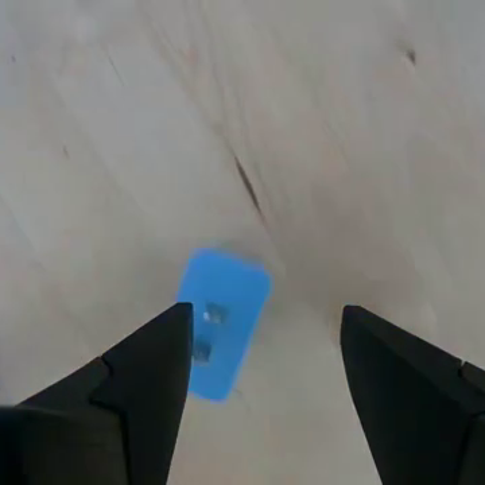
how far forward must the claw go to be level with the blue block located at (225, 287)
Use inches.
1.4 inches

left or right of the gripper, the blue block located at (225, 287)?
left

